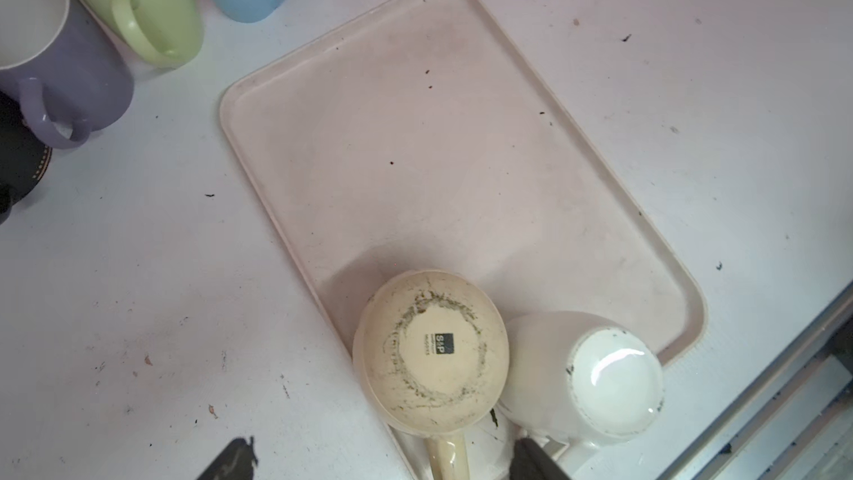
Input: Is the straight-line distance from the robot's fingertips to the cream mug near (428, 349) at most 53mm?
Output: No.
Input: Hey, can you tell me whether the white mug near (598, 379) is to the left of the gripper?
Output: No.
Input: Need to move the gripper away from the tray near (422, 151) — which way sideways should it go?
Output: Left.
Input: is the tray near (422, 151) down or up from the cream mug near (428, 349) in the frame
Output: Up.
